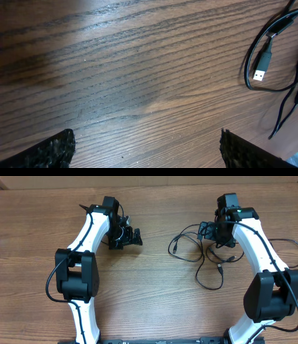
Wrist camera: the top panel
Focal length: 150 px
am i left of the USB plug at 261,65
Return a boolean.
True
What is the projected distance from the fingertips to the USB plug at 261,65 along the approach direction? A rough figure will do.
About 0.12 m.
